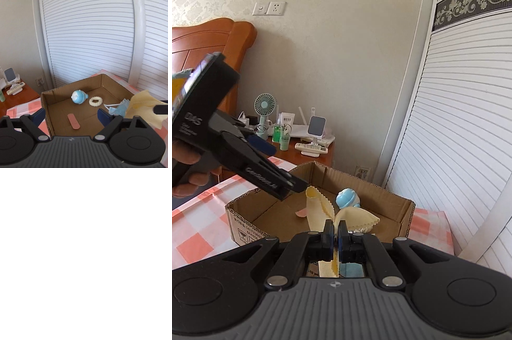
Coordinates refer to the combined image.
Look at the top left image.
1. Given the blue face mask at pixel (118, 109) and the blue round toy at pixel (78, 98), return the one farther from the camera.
the blue round toy
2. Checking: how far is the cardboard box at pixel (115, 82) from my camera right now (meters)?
0.315 m
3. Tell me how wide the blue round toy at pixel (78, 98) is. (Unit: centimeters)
4.9 cm
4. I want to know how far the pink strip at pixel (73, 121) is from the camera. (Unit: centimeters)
26.9 cm
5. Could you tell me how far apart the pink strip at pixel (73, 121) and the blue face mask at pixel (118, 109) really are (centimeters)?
13.0 cm
